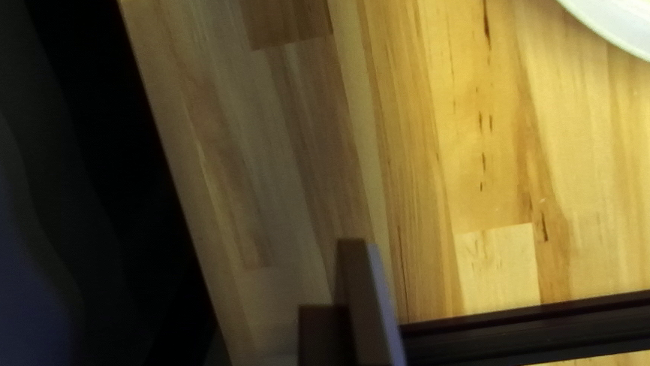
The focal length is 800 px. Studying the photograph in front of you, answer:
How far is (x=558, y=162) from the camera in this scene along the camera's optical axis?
1.154ft

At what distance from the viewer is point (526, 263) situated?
369 mm

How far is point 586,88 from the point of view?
0.340m

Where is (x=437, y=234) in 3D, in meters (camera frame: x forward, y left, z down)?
(0.366, -0.050, 0.024)

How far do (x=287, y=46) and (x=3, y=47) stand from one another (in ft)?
0.587

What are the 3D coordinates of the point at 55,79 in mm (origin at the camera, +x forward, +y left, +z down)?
(463, 156, -60)

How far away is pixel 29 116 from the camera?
43.8 cm

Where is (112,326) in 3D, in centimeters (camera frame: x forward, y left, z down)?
(48.2, 13.1, 8.9)

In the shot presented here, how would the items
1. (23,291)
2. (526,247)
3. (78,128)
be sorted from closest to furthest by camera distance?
(526,247) < (23,291) < (78,128)

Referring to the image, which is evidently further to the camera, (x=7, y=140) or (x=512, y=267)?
(x=7, y=140)

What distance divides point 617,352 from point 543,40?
14.1 cm

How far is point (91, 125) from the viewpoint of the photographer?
474 mm

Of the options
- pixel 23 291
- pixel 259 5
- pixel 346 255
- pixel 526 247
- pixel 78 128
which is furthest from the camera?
pixel 78 128

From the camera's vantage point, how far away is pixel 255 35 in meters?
0.337

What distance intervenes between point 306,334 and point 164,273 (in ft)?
1.237

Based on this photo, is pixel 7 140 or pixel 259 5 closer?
pixel 259 5

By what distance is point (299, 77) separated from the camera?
0.343 meters

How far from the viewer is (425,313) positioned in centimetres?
38.1

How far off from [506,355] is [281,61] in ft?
0.542

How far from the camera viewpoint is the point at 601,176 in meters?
0.353

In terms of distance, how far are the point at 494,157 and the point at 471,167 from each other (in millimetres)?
10

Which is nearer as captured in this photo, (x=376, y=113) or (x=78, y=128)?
(x=376, y=113)
